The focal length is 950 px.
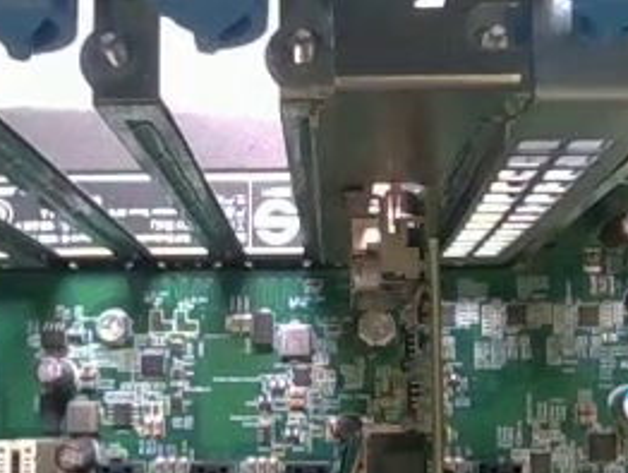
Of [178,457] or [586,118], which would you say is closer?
[586,118]

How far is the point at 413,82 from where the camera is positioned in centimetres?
10.4

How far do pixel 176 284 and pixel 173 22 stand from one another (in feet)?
0.38

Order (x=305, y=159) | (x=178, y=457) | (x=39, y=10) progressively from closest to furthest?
(x=39, y=10)
(x=305, y=159)
(x=178, y=457)

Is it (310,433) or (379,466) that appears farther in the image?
(310,433)

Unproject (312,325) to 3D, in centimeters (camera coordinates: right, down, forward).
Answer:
(0.0, 2.0, 21.0)

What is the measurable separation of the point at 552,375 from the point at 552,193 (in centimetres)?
7.5

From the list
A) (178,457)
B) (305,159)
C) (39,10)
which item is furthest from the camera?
(178,457)

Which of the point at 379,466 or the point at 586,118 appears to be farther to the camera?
the point at 379,466

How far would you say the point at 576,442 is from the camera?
0.20 metres

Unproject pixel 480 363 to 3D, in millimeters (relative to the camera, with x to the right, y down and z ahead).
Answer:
(37, 28, 208)

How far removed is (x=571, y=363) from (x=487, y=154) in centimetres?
9.6

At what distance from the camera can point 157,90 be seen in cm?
10.6

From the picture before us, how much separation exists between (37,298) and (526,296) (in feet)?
0.36

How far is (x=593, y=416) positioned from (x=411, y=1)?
0.425 feet

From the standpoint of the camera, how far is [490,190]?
0.466 ft

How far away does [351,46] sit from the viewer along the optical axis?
0.10 meters

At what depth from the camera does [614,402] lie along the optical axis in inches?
8.07

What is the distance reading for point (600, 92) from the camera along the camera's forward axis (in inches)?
4.10

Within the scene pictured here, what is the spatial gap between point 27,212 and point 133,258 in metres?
0.04

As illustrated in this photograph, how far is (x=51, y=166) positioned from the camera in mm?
135

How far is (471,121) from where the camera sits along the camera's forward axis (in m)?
0.12

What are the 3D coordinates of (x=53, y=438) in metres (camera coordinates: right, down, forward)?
(-0.057, 0.044, 0.202)
